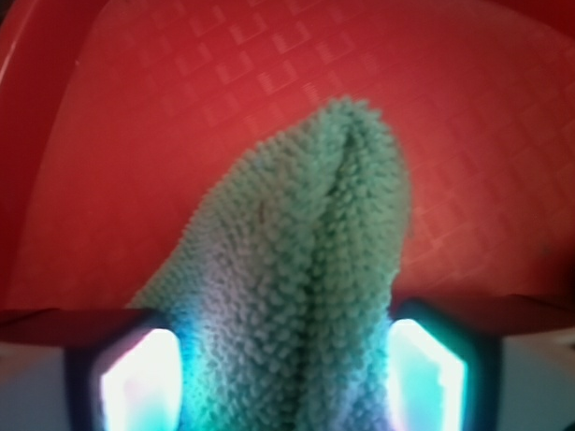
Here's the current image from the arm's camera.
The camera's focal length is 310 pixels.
<question>How far is pixel (95, 50) to pixel (375, 5)?
A: 0.141 metres B: 0.096 metres</question>
<answer>B</answer>
<question>Looking at this photo, what's the depth of pixel (95, 50)?
A: 0.140 metres B: 0.071 metres C: 0.099 metres</question>
<answer>C</answer>
<question>From the camera, how far is pixel (444, 254)?
A: 0.027 metres B: 0.090 metres C: 0.015 metres D: 0.049 metres</question>
<answer>B</answer>
<question>Distance of pixel (428, 252) from camera < 0.05 metres?
A: Yes B: No</question>
<answer>B</answer>
<question>Straight-line distance, pixel (428, 252) to pixel (444, 254) (m)?</question>
<answer>0.005 metres</answer>
<question>What depth does the camera see pixel (207, 9) at?
A: 0.143 metres B: 0.070 metres C: 0.204 metres D: 0.100 metres</question>
<answer>D</answer>
<question>is pixel (375, 5) closer than 0.2 metres to the camera
A: Yes B: No</question>
<answer>A</answer>
<question>For this image, determine the depth of pixel (198, 122).
A: 0.067 metres B: 0.097 metres</question>
<answer>B</answer>
